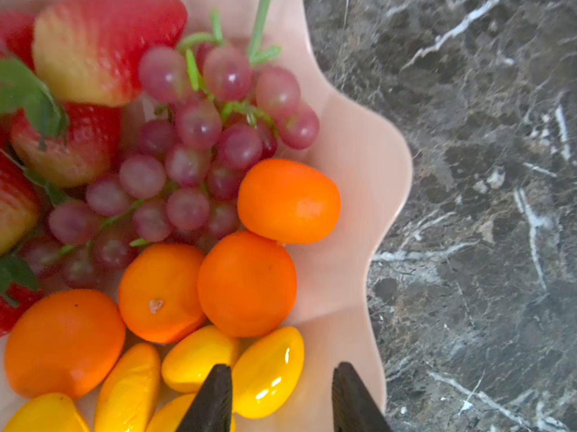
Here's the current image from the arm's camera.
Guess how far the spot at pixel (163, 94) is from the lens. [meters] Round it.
0.11 m
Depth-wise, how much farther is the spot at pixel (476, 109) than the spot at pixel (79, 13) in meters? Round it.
0.12 m
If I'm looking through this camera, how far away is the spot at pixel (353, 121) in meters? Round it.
0.13 m
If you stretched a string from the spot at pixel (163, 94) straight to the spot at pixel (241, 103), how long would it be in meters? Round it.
0.03 m
